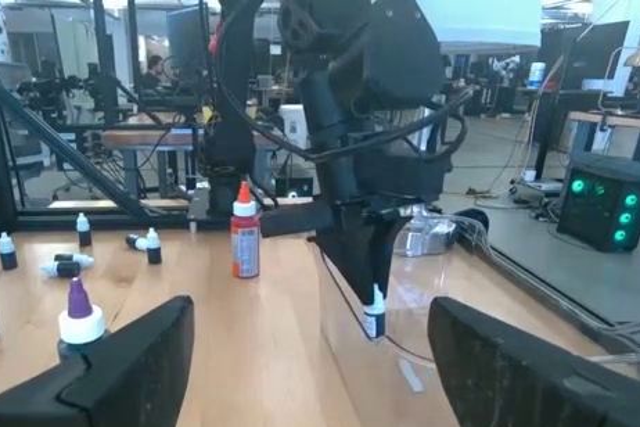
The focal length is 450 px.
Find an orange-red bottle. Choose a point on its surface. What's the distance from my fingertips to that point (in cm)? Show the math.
Where the fingertips would meet: pixel (314, 326), depth ≈ 10.9 cm
Orange-red bottle: pixel (245, 221), depth ≈ 53.7 cm
Ahead = object depth - fingertip depth = 53.7 - 10.9 = 42.8 cm
Right of the fingertips ≈ -4.0 cm
Down from the fingertips ≈ -5.2 cm
Total distance = √(ahead² + right² + down²) = √(42.8² + (-4.0)² + (-5.2)²) = 43.3 cm
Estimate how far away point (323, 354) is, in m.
0.411
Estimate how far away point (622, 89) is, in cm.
304.5
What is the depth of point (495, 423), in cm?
8.1
